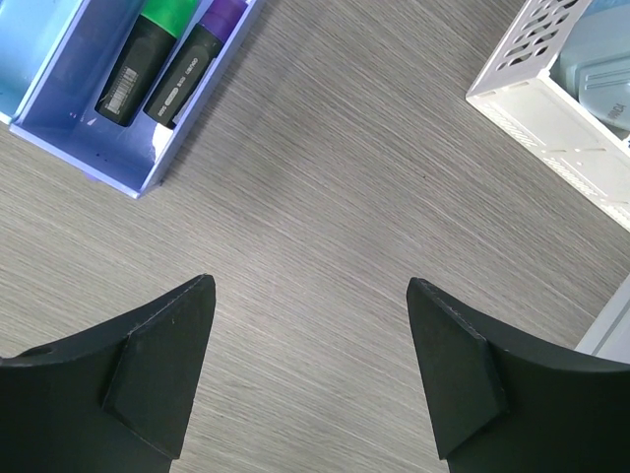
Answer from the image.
| the purple-ended marker at column 207, row 39 z distance from camera | 269 mm |
| the purple-ended marker at column 207, row 39 offset from gripper (L/R) | 75 mm to the left |
